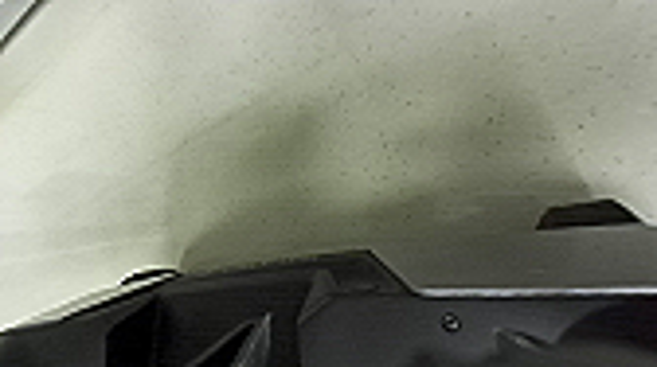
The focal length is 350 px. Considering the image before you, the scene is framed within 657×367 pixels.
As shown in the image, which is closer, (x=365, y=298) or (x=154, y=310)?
(x=365, y=298)

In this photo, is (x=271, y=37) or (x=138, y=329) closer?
(x=138, y=329)

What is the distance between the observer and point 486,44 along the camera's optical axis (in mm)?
437

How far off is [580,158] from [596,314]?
0.299m

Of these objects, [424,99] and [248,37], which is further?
[248,37]

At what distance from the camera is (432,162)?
459mm

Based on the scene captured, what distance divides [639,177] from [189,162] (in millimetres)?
634

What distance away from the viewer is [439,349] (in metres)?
0.181

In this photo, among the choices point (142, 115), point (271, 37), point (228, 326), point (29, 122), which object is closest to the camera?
point (228, 326)

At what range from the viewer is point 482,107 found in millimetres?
436

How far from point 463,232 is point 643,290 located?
0.293 meters

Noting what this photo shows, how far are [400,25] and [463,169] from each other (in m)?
0.217

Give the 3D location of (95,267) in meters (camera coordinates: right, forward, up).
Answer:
(-0.487, 0.744, -0.178)

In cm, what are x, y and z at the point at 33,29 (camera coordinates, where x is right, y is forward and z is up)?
(-73.9, 88.7, 38.9)

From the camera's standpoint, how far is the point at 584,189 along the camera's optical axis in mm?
385

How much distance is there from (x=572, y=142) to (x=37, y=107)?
1089 millimetres

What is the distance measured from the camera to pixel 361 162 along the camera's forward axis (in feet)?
1.638

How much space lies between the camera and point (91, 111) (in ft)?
2.514

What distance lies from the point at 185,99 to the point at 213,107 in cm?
6.9

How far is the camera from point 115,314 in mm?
318

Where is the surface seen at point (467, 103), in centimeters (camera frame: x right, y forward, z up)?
(17.5, 44.4, 10.1)

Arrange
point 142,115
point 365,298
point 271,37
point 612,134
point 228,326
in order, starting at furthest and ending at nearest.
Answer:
point 142,115, point 271,37, point 612,134, point 228,326, point 365,298

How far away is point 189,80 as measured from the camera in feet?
2.127
